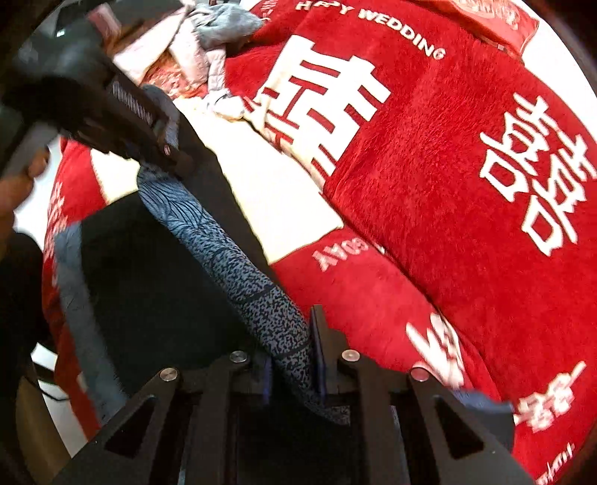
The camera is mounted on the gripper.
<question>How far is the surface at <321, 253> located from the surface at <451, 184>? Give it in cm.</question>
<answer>Approx. 23.6 cm.</answer>
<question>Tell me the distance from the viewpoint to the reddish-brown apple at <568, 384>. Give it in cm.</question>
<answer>Can't see any reddish-brown apple.</answer>
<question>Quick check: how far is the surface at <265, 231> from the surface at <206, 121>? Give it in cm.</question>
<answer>Approx. 35.7 cm.</answer>
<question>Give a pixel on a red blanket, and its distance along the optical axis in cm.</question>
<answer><429, 168>, 29.6 cm</answer>
